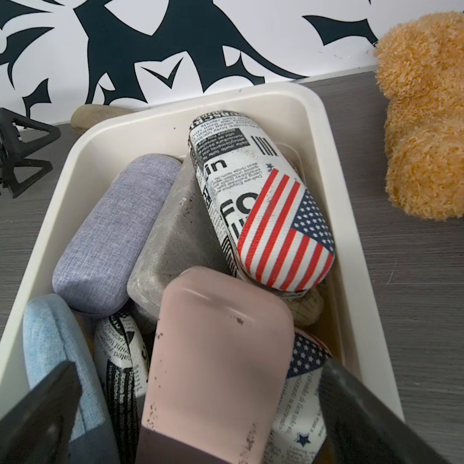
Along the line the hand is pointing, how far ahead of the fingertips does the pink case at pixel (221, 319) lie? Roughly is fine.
0.04 m

